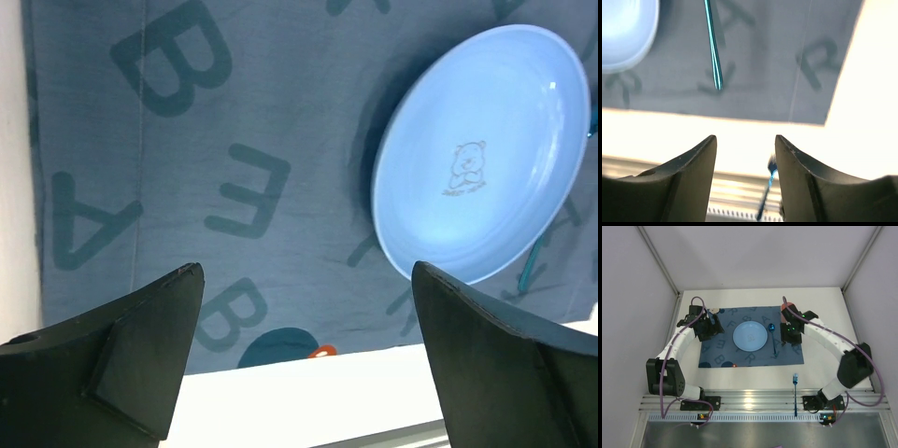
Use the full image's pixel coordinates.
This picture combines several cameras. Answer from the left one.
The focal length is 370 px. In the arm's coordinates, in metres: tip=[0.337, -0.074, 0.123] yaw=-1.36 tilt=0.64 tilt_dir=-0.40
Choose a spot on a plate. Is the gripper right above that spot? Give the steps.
Plate: at (482, 153)
Spot straight below the gripper: (246, 204)
Error right in the picture ≈ 0.191 m
Error up in the picture ≈ 0.019 m
Picture right, in the arm's axes = (cos(yaw), sin(yaw)) = (cos(-1.36), sin(-1.36)) = (0.209, -0.978)
Picture up, in the arm's axes = (-sin(yaw), cos(yaw)) = (0.978, 0.209)
Move = error right × picture right + error up × picture up = 0.191 × (0.209, -0.978) + 0.019 × (0.978, 0.209) = (0.059, -0.183) m
Target = tip + move = (0.337, -0.074) + (0.059, -0.183) = (0.396, -0.257) m
Distance to move = √(0.059² + (-0.183)²) = 0.192 m
Lined up (within 0.02 m)? 0.192 ≥ 0.02, so no
